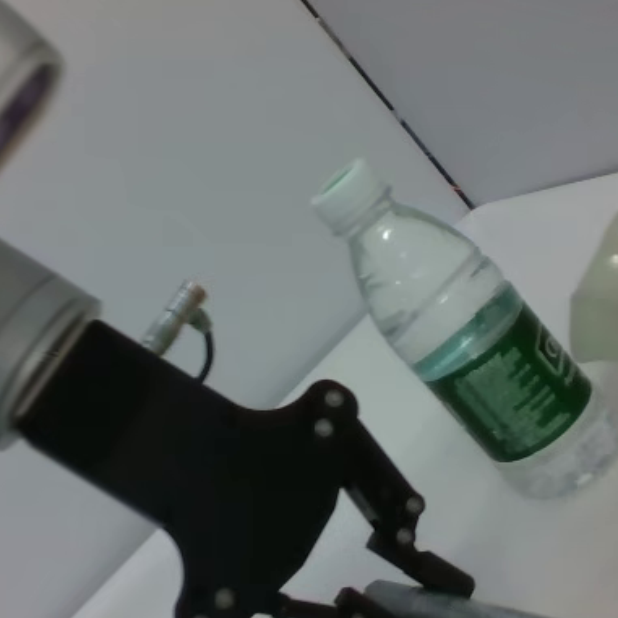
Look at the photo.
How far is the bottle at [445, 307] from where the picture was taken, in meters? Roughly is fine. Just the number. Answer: 0.43
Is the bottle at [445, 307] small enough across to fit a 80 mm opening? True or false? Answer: True
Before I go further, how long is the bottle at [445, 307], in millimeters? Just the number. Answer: 178
